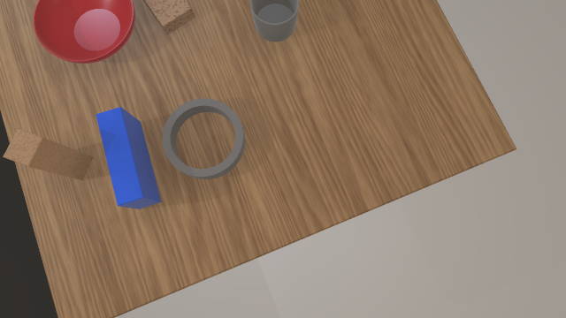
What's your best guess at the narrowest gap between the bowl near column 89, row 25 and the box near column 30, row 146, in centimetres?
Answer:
9.9
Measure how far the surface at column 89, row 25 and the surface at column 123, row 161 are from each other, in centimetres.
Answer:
21.5
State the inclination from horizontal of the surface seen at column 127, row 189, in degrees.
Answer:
0
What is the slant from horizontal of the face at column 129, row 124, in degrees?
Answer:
90
